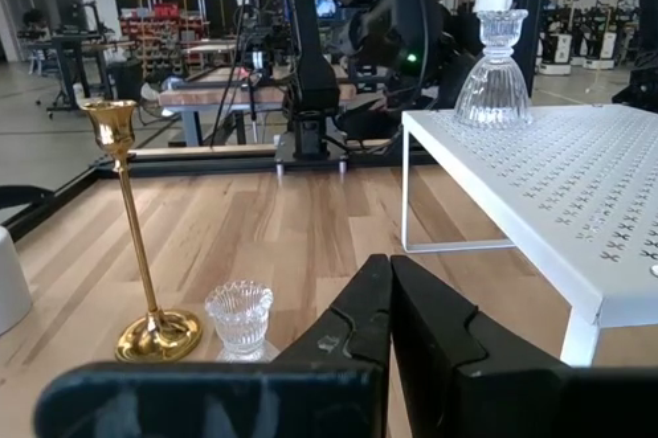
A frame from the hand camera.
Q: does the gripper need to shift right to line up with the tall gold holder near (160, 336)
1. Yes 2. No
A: 2
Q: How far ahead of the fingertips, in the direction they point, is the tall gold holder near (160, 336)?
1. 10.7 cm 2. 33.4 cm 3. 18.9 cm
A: 3
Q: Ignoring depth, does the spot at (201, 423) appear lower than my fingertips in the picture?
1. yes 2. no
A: 1
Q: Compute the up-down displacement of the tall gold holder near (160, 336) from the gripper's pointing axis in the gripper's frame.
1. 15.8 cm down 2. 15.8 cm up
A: 1
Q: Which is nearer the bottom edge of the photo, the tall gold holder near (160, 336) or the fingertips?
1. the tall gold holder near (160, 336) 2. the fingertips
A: 1
